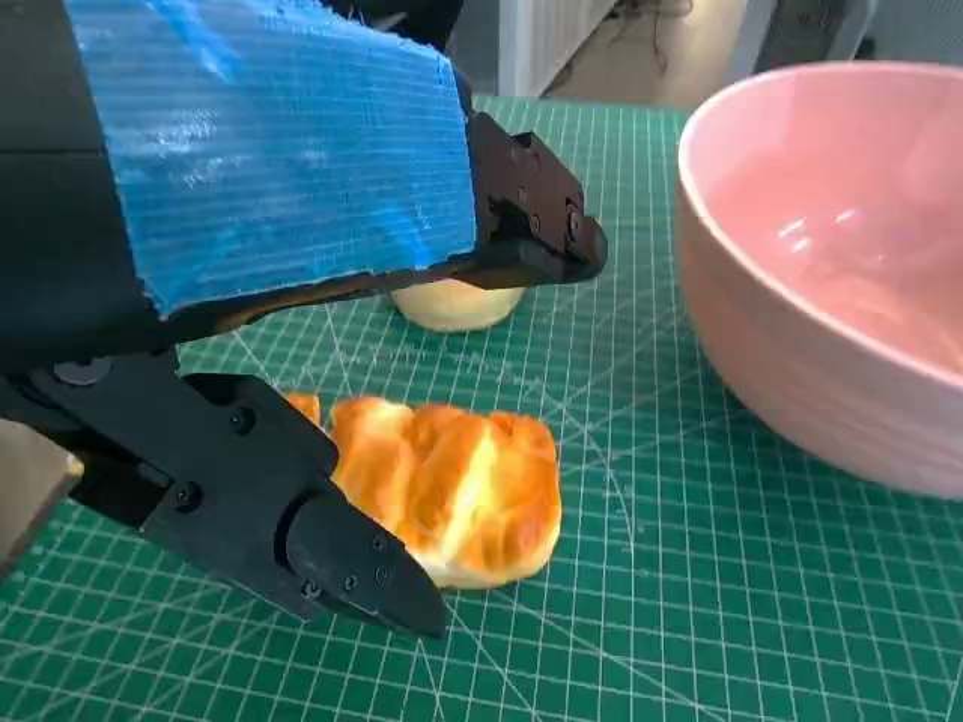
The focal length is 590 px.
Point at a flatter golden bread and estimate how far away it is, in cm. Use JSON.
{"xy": [452, 483], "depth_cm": 17.1}
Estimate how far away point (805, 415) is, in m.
0.180
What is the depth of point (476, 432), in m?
0.180
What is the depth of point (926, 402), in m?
0.144
